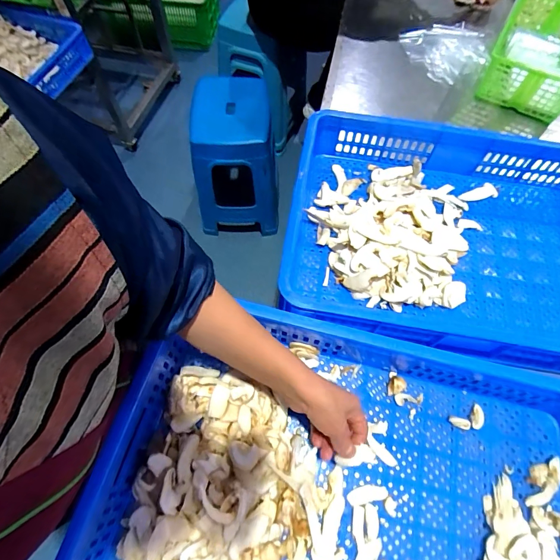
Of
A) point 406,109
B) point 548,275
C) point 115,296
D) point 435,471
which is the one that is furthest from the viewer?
point 406,109

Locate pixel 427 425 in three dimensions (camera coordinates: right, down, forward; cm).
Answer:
(21.2, 21.0, 50.7)

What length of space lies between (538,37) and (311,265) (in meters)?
0.94

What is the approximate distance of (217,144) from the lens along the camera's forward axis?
44.66 inches

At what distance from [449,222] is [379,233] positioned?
6.62 inches

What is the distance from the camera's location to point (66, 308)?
8.08 inches

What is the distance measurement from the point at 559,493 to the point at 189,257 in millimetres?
579

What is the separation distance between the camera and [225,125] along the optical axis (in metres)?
1.16

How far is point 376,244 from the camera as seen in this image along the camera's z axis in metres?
0.58

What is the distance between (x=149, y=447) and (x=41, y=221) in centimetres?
39.3

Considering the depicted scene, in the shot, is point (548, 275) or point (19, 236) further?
point (548, 275)

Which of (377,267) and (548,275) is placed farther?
(548,275)

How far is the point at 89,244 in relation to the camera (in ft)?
0.69

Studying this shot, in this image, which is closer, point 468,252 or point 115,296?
point 115,296

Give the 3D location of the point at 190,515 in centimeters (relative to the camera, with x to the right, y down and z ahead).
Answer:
(-10.9, 28.7, 42.9)

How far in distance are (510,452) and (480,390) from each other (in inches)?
3.67

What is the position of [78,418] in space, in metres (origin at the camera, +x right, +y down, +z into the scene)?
(-0.135, 0.093, 0.236)

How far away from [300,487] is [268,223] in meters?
1.12

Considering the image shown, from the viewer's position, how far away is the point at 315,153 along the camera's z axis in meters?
0.73

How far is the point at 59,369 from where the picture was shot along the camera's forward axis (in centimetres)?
22.0

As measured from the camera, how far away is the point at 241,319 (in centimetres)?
39.8

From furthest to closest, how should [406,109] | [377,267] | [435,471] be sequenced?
[406,109]
[377,267]
[435,471]

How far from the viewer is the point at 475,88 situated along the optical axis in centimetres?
88.1
